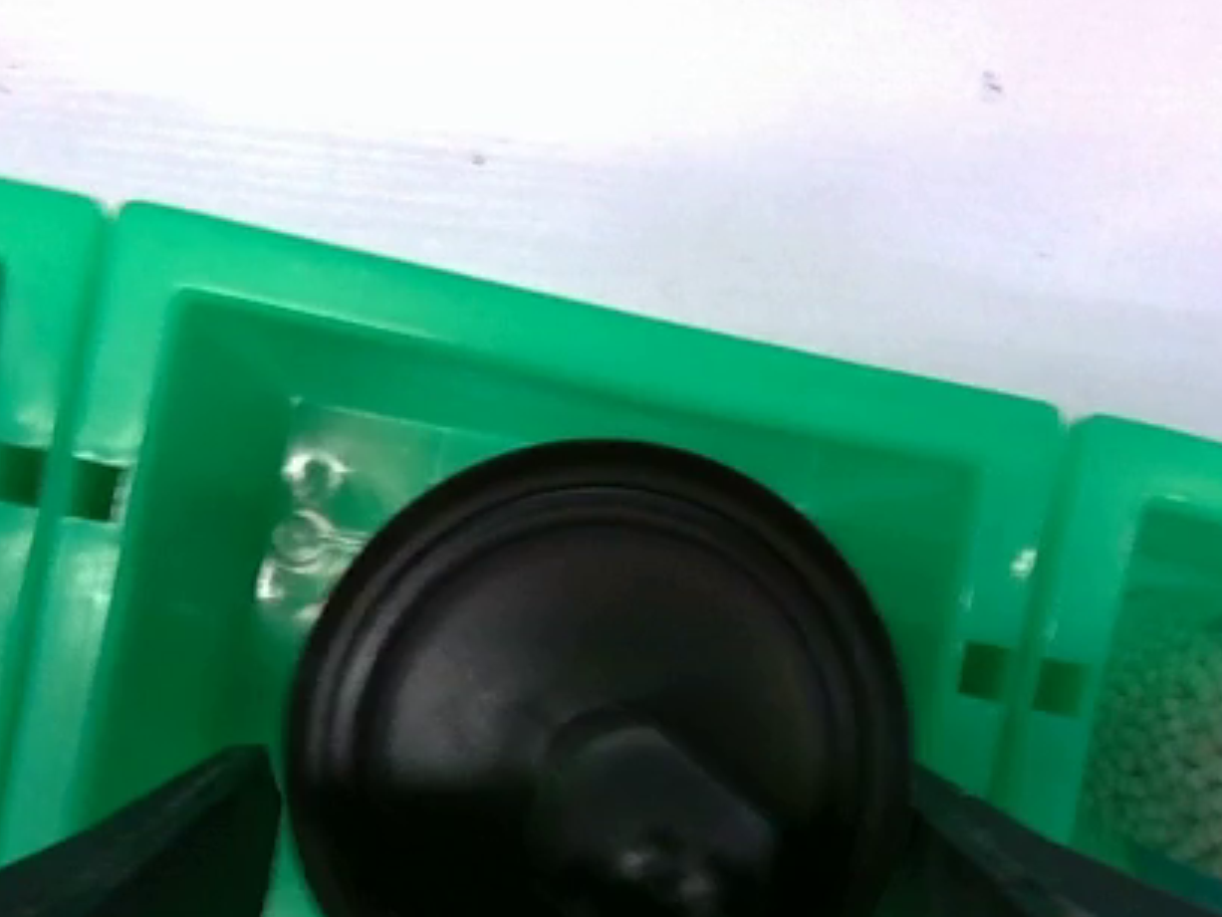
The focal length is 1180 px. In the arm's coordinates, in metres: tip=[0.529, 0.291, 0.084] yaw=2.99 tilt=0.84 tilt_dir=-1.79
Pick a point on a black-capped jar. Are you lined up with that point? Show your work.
Black-capped jar: pixel (512, 649)
Where the gripper would land if lowered vertically: (557, 774)
Offset right in the image ≈ -0.007 m
Offset up in the image ≈ 0.018 m
Image right, in the arm's axes = (cos(yaw), sin(yaw)) = (cos(2.99), sin(2.99)) = (-0.989, 0.151)
Image up, in the arm's axes = (-sin(yaw), cos(yaw)) = (-0.151, -0.989)
Move = offset right × image right + offset up × image up = -0.007 × (-0.989, 0.151) + 0.018 × (-0.151, -0.989) = (0.004, -0.019) m
Goal = tip + move = (0.529, 0.291) + (0.004, -0.019) = (0.533, 0.272) m
Distance to move = √(0.004² + (-0.019)²) = 0.019 m
Lined up (within 0.02 m)? 0.019 < 0.02, so yes
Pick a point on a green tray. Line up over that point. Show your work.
Green tray: pixel (183, 291)
Where the gripper would land if lowered vertically: (557, 774)
Offset right in the image ≈ -0.044 m
Offset up in the image ≈ 0.059 m
Image right, in the arm's axes = (cos(yaw), sin(yaw)) = (cos(2.99), sin(2.99)) = (-0.989, 0.151)
Image up, in the arm's axes = (-sin(yaw), cos(yaw)) = (-0.151, -0.989)
Move = offset right × image right + offset up × image up = -0.044 × (-0.989, 0.151) + 0.059 × (-0.151, -0.989) = (0.035, -0.065) m
Goal = tip + move = (0.529, 0.291) + (0.035, -0.065) = (0.564, 0.226) m
Distance to move = √(0.035² + (-0.065)²) = 0.074 m
Lined up already (within 0.02 m)? 0.074 ≥ 0.02, so no
